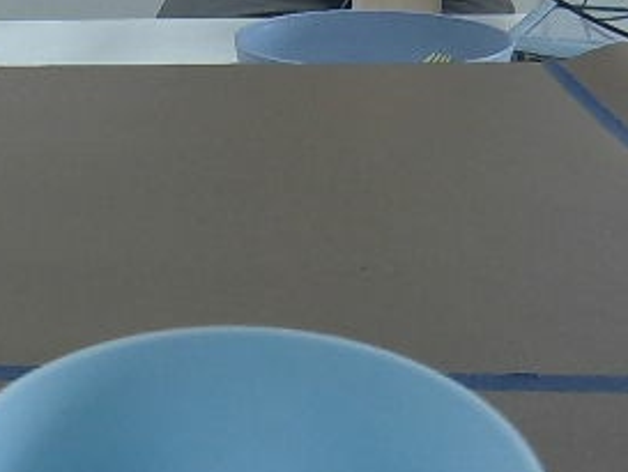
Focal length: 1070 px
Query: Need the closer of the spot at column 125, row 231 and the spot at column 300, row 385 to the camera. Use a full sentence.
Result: Of the spot at column 125, row 231 and the spot at column 300, row 385, nearest the camera position is the spot at column 300, row 385.
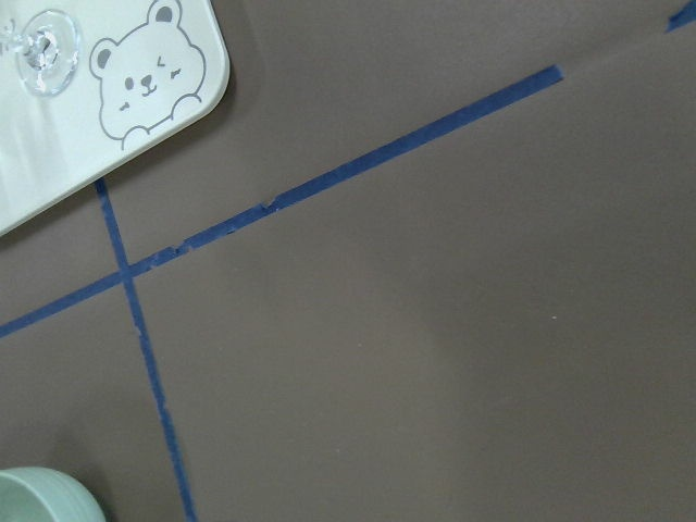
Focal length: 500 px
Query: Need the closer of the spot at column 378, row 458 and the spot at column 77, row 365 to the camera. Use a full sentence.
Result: Of the spot at column 378, row 458 and the spot at column 77, row 365, nearest the camera position is the spot at column 378, row 458.
